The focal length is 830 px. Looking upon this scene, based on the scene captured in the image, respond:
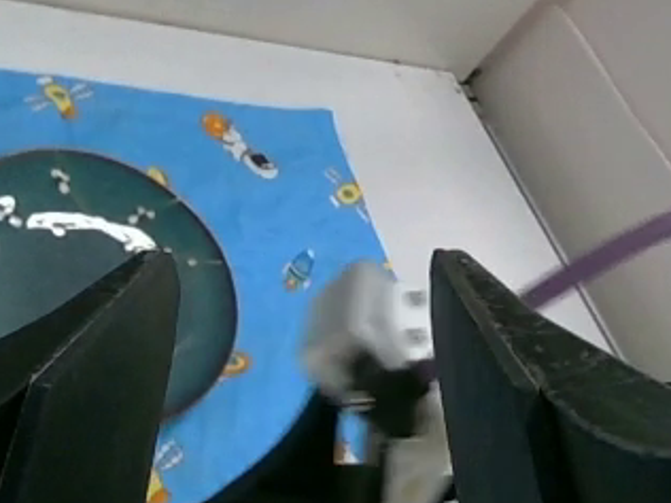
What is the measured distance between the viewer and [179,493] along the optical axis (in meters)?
0.541

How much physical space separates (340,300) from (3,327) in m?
0.345

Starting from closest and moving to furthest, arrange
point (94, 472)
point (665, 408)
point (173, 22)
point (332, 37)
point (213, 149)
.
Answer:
point (665, 408), point (94, 472), point (213, 149), point (173, 22), point (332, 37)

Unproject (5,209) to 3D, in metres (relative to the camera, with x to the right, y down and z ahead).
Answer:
(-0.224, -0.029, 0.561)

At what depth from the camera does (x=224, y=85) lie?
31.09 inches

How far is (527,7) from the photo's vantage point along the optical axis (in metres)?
1.018

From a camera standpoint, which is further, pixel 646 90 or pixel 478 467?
pixel 646 90

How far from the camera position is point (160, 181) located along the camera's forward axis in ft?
2.214

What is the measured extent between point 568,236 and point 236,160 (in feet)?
1.555

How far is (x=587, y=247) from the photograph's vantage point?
1.007 metres

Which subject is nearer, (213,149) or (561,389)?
(561,389)

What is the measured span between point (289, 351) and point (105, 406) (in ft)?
1.821

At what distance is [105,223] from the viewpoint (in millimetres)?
610

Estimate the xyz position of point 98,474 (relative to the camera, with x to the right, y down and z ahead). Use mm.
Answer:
(-29, 27, 104)

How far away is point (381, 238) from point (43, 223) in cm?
33.2

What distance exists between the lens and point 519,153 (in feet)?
3.515

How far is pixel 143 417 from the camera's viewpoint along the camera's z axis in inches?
5.02

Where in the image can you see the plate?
(79, 268)
